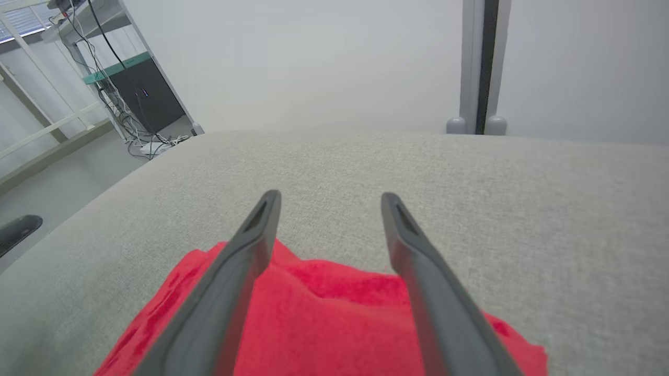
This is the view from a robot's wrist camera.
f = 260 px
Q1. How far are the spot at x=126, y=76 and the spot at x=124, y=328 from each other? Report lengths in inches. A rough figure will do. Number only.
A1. 70

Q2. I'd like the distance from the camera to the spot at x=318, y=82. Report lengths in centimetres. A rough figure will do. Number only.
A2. 66

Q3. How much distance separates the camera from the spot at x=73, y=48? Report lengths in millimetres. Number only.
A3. 1167

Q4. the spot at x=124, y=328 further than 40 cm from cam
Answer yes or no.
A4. no

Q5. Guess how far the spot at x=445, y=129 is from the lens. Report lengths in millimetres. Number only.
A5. 587

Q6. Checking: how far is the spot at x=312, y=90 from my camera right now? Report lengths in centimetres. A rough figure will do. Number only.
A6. 69

